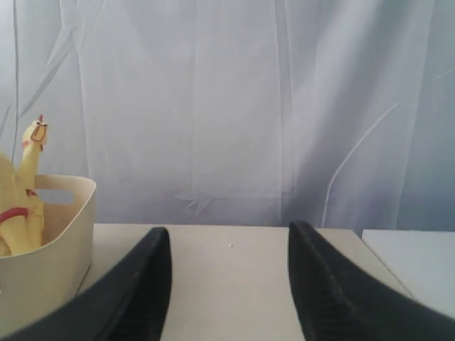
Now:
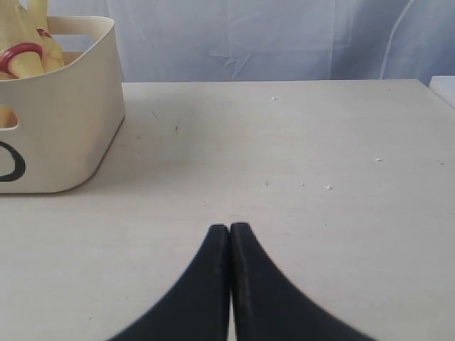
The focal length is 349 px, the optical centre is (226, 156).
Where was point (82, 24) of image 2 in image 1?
[66, 182]
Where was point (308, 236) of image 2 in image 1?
out of view
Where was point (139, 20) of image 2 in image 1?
[115, 166]
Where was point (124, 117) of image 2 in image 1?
[91, 263]
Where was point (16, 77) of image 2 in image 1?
[1, 238]
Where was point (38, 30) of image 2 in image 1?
[26, 191]
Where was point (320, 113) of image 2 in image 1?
[270, 263]
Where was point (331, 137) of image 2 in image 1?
[279, 291]
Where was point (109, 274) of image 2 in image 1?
out of view
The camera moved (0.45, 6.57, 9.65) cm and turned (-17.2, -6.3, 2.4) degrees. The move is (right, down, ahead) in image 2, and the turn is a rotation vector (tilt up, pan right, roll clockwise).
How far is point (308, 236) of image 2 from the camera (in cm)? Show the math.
Match in image 1: out of view, so can't triangulate
Depth by eye ≈ 35.9 cm
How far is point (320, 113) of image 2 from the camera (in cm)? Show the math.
Match in image 1: (270, 263)
Lens distortion: small
Corrected for the turn = (270, 263) rotated by (17.2, 6.3, -2.4) degrees = (309, 153)
Shift in y = 153 - 113 = 40 px
Pixels from centre = 153 - 156 = -3 px
Depth = (focal length × move down - pixels from centre × move ahead) / shift = (349 × 6.57 - (-3) × 9.65) / 40 = (2292.93 - (-28.95)) / 40 = 2321.88 / 40 = 58.0 cm
